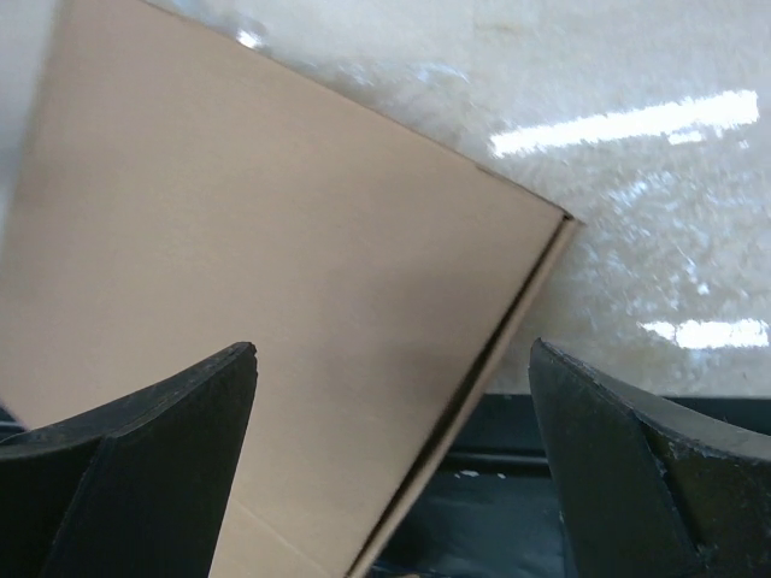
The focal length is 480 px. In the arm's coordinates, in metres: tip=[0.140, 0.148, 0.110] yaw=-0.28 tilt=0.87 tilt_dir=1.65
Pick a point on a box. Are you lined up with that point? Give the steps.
Box: pixel (210, 201)
Going straight down, the gripper lands at: (423, 338)
Error right in the image ≈ -0.096 m
Error up in the image ≈ 0.055 m
Image right, in the arm's axes = (cos(yaw), sin(yaw)) = (cos(-0.28), sin(-0.28)) = (0.961, -0.276)
Image up, in the arm's axes = (-sin(yaw), cos(yaw)) = (0.276, 0.961)
Move = error right × image right + error up × image up = -0.096 × (0.961, -0.276) + 0.055 × (0.276, 0.961) = (-0.077, 0.079) m
Goal = tip + move = (0.140, 0.148) + (-0.077, 0.079) = (0.063, 0.227) m
Length of the move = √((-0.077)² + 0.079²) = 0.110 m
Lined up (within 0.02 m)? 0.110 ≥ 0.02, so no
